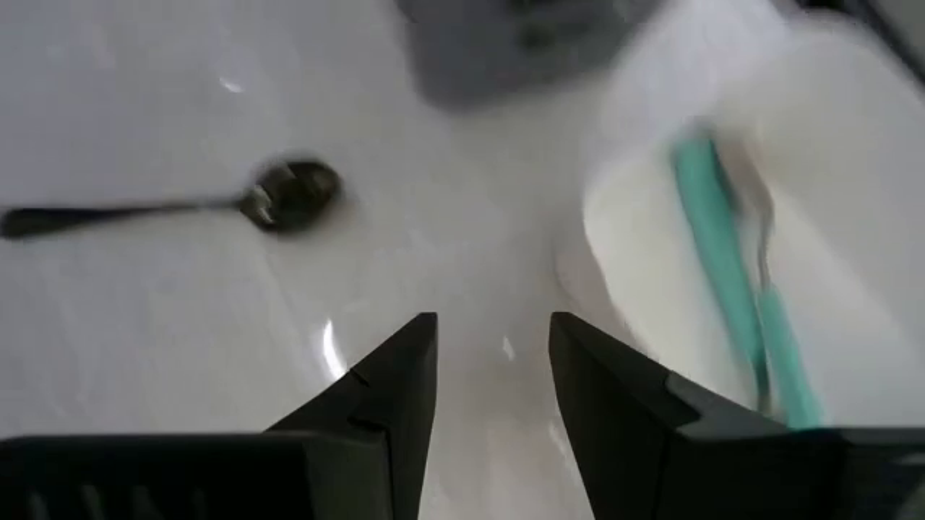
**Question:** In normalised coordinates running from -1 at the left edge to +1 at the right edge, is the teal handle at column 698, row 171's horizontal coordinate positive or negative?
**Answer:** positive

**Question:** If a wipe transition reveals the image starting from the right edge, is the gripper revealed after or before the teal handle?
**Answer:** after

